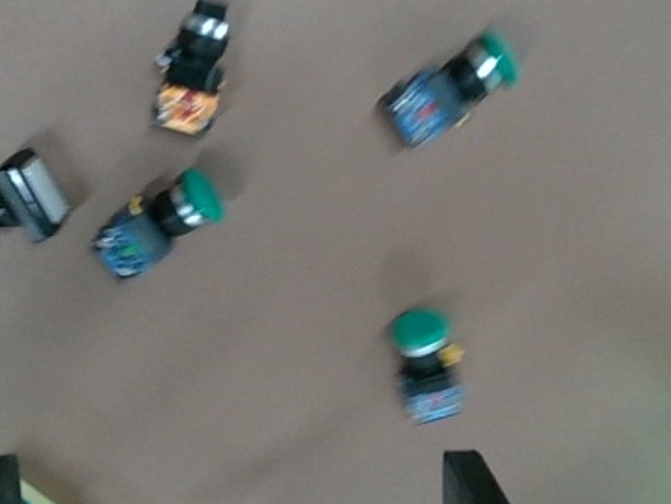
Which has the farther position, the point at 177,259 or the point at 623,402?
the point at 623,402

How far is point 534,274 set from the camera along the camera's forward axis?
52.9cm

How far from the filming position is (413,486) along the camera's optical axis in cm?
58.6

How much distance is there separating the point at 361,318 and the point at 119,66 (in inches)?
9.36

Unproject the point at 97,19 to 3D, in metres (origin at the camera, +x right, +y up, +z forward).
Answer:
(-0.139, 0.136, 0.403)

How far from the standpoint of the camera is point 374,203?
483 mm

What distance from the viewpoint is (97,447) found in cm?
51.7

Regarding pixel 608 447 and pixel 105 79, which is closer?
pixel 105 79

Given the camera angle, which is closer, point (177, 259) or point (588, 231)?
point (177, 259)

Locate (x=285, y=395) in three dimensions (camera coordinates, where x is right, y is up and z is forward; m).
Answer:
(-0.037, -0.103, 0.529)

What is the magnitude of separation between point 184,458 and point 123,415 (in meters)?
0.059

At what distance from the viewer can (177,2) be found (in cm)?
40.9

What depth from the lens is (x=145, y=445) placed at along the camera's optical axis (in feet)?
1.718

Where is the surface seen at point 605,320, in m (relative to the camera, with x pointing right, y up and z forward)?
(0.200, -0.050, 0.557)

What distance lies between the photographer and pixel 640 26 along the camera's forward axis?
0.472 m

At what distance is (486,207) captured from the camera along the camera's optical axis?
50.1 cm

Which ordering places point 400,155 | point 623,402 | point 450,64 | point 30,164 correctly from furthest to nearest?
point 623,402 > point 400,155 > point 450,64 > point 30,164

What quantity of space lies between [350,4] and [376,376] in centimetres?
26.5

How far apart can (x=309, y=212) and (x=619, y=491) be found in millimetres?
371

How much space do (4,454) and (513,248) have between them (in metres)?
0.396

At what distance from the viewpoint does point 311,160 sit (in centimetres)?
46.3

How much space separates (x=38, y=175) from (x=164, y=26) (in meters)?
0.116

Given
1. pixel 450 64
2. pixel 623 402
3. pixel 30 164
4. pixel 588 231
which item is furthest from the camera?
pixel 623 402
